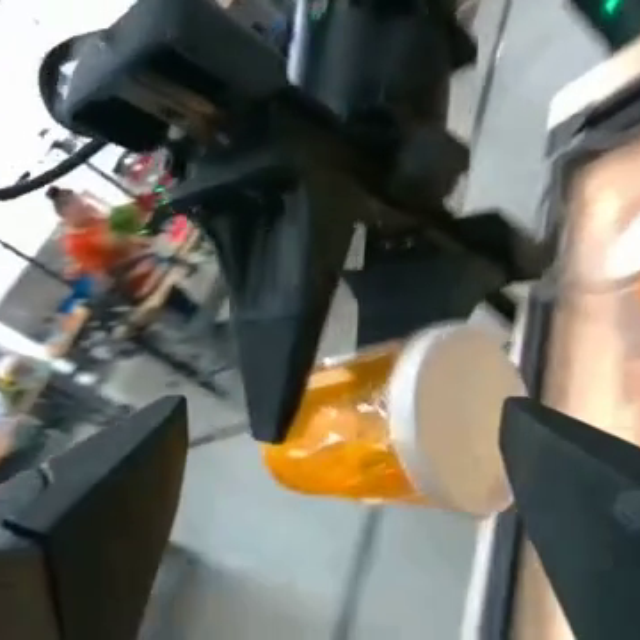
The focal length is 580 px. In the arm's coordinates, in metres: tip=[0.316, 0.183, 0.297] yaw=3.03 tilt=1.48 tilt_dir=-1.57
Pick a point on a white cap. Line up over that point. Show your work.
White cap: pixel (461, 424)
Where the gripper would land: right of the image
Gap right in the image: about 0.006 m (measured parallel to the ground, though from here the point appears left of the landing spot)
Gap up in the image: about 0.021 m
Image right, in the arm's axes = (cos(yaw), sin(yaw)) = (cos(3.03), sin(3.03)) = (-0.994, 0.111)
Image up, in the arm's axes = (-sin(yaw), cos(yaw)) = (-0.111, -0.994)
Move = gap right * image right + gap up * image up = 0.006 * (-0.994, 0.111) + 0.021 * (-0.111, -0.994) = (-0.008, -0.020) m
Goal = tip + move = (0.316, 0.183) + (-0.008, -0.020) = (0.308, 0.163) m
Length of the move = sqrt((-0.008)^2 + (-0.020)^2) = 0.022 m
Lined up to begin with (within 0.02 m)? 0.022 >= 0.02, so no
